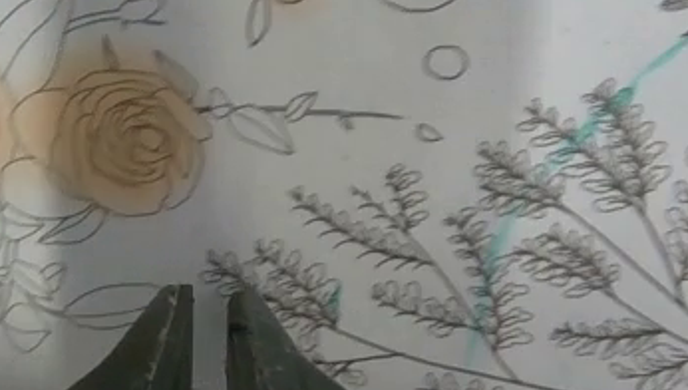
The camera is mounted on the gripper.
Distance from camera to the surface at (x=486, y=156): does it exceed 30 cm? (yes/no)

no

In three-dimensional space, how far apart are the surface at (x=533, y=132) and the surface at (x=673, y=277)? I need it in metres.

0.034 m

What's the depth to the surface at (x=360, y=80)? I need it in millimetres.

142 mm

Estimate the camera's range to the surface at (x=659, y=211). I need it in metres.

0.148 m

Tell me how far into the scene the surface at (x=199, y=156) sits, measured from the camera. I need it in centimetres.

14.6 cm

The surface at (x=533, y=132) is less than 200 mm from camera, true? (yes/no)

yes

